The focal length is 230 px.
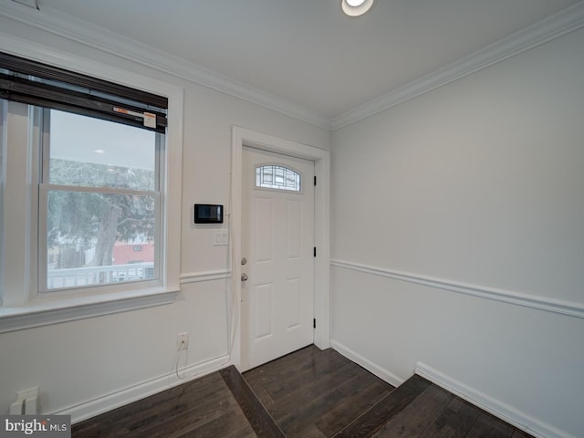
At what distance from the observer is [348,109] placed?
2371mm

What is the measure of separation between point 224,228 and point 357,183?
1.39 m

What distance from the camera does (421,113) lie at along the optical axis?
1.86 metres

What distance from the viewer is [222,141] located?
6.21 ft

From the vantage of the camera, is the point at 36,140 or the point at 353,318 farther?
the point at 353,318

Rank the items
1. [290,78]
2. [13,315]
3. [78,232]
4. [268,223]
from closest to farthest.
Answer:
[13,315] → [78,232] → [290,78] → [268,223]

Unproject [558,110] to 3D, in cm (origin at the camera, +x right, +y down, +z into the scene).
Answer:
(150, -61, 127)

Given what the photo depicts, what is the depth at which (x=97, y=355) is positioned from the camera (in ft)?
4.75

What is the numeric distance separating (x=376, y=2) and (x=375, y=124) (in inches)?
43.3

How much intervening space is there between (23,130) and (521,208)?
296 cm

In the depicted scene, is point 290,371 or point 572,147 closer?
point 572,147

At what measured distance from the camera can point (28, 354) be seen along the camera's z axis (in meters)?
1.28

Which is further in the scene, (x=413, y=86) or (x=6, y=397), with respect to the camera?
(x=413, y=86)

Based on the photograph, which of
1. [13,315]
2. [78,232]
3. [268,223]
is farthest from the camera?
[268,223]

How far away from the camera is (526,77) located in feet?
4.50

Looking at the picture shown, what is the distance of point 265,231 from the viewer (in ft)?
7.43

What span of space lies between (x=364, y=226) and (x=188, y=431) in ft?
6.58

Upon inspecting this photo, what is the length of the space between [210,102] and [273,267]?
160cm

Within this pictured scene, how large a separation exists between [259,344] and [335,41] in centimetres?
257

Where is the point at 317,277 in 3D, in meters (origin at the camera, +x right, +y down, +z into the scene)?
(0.29, 0.68, 2.61)

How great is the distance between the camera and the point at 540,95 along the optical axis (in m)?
1.33

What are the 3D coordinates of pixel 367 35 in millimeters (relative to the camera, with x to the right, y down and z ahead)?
(470, -1147, 1409)

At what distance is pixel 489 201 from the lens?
1.50 meters
